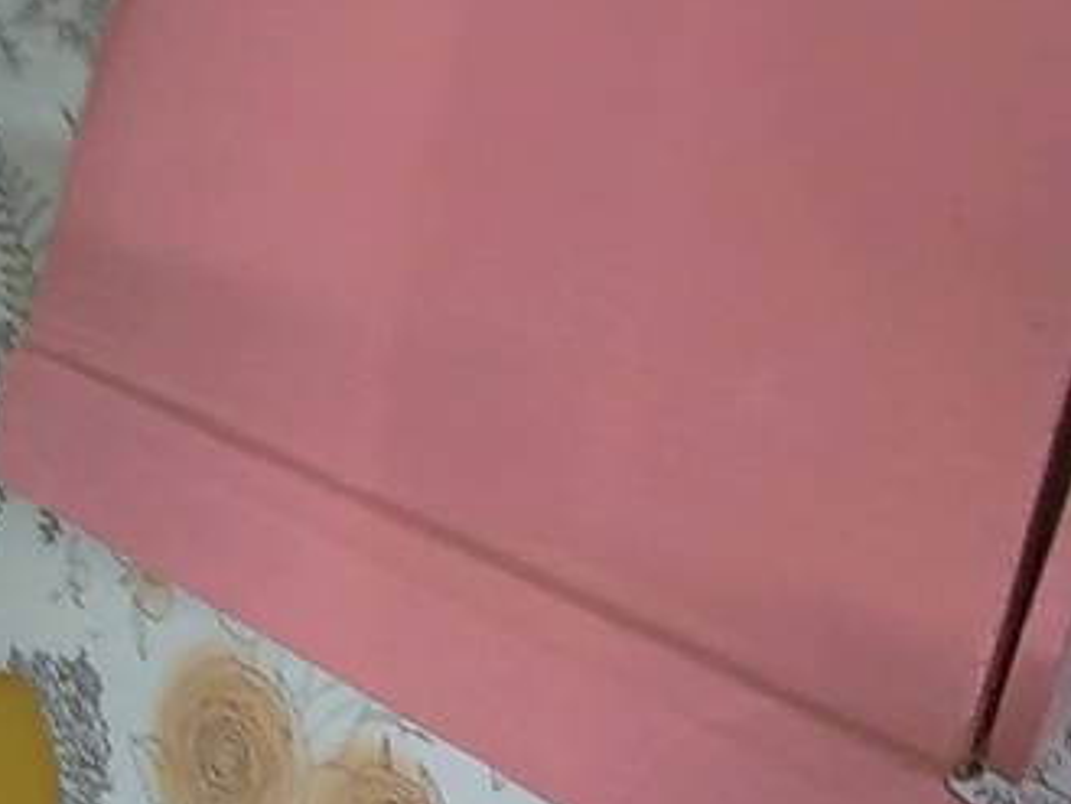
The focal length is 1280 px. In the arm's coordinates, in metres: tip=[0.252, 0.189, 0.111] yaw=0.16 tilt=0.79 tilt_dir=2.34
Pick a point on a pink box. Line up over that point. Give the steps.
Pink box: at (646, 144)
Where the gripper would land: (960, 627)
Error right in the image ~ -0.044 m
Error up in the image ~ 0.066 m
Image right, in the arm's axes = (cos(yaw), sin(yaw)) = (cos(0.16), sin(0.16)) = (0.987, 0.159)
Image up, in the arm's axes = (-sin(yaw), cos(yaw)) = (-0.159, 0.987)
Move = error right * image right + error up * image up = -0.044 * (0.987, 0.159) + 0.066 * (-0.159, 0.987) = (-0.054, 0.058) m
New position = tip + move = (0.252, 0.189) + (-0.054, 0.058) = (0.198, 0.247) m
Distance to move = sqrt((-0.054)**2 + 0.058**2) = 0.079 m
Lined up already (within 0.02 m)? 0.079 >= 0.02, so no
